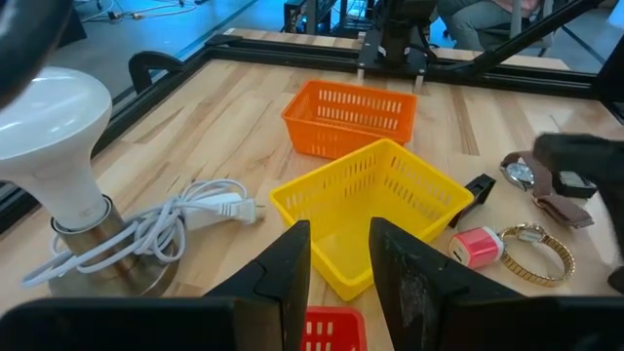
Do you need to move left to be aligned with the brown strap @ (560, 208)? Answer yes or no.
No.
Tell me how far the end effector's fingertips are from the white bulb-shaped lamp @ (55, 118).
Approx. 16.7 centimeters.
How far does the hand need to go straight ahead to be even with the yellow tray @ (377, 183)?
Approx. 24.3 centimeters.
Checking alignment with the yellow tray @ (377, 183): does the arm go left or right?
Right.
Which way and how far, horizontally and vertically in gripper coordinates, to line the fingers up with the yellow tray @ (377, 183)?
Right 6.2 centimeters, down 7.4 centimeters.
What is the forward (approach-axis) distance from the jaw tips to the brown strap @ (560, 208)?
Approx. 20.3 centimeters.
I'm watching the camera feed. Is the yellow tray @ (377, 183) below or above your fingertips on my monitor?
Above.
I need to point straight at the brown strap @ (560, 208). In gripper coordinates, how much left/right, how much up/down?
Right 24.8 centimeters, down 8.6 centimeters.
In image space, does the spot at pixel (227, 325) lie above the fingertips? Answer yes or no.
No.
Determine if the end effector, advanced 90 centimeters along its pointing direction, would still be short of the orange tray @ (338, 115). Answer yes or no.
No.
